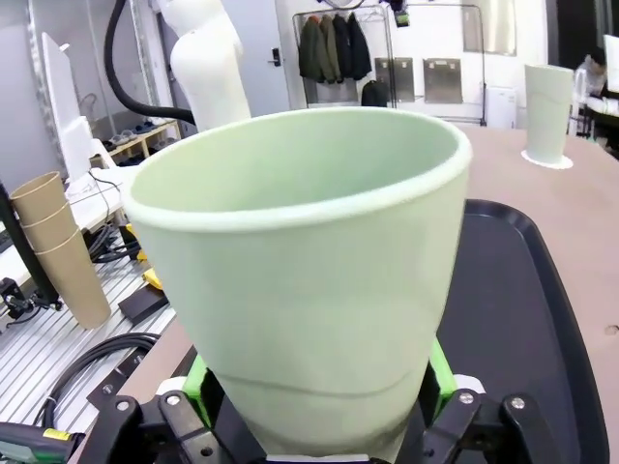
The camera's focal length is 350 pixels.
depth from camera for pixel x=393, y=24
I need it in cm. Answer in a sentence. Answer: In this image, the depth of pixel x=393, y=24 is roughly 323.0 cm.
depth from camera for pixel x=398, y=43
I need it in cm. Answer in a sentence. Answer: In this image, the depth of pixel x=398, y=43 is roughly 332.7 cm.
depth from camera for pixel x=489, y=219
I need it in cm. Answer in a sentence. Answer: In this image, the depth of pixel x=489, y=219 is roughly 34.1 cm.
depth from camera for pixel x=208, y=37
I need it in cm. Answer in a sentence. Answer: In this image, the depth of pixel x=208, y=37 is roughly 50.8 cm.
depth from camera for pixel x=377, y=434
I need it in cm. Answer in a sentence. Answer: In this image, the depth of pixel x=377, y=434 is roughly 9.3 cm.
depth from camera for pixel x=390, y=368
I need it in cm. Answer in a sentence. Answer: In this image, the depth of pixel x=390, y=368 is roughly 7.3 cm.
